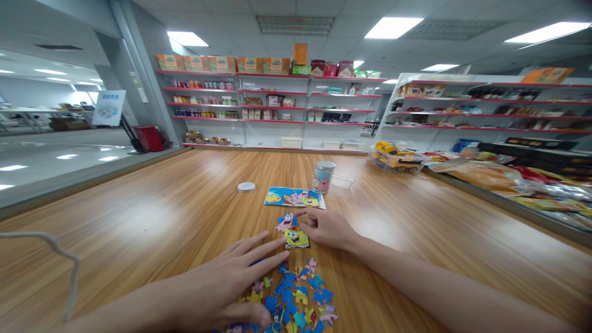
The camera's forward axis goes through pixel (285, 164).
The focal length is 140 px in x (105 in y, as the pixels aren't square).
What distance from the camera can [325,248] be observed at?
26.6 cm

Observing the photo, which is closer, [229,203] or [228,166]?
[229,203]

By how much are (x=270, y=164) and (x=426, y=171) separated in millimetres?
681

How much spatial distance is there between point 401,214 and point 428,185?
275 mm

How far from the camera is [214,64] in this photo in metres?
2.10

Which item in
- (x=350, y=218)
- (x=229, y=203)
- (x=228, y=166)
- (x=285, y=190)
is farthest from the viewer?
(x=228, y=166)

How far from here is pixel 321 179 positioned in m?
0.41

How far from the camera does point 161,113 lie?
2497 millimetres

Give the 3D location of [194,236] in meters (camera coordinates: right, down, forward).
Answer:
(-0.181, 0.188, 0.286)

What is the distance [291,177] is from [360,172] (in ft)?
1.04

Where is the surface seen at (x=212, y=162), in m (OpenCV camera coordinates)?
(-0.337, -0.010, 0.663)

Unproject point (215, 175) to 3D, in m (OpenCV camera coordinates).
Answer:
(-0.263, 0.057, 0.539)

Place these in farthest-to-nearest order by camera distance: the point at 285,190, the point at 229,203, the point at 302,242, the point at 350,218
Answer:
the point at 285,190 > the point at 229,203 > the point at 350,218 > the point at 302,242

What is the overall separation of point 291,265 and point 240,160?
578 millimetres

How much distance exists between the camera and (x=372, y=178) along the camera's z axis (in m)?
0.57

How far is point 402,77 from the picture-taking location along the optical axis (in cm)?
217.4

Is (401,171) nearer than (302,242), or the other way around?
(302,242)

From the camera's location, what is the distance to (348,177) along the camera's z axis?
0.57m

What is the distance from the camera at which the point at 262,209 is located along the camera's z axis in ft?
1.20

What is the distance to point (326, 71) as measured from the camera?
6.962ft

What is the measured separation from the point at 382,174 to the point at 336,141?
247.7 centimetres

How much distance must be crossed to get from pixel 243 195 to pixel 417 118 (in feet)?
11.83
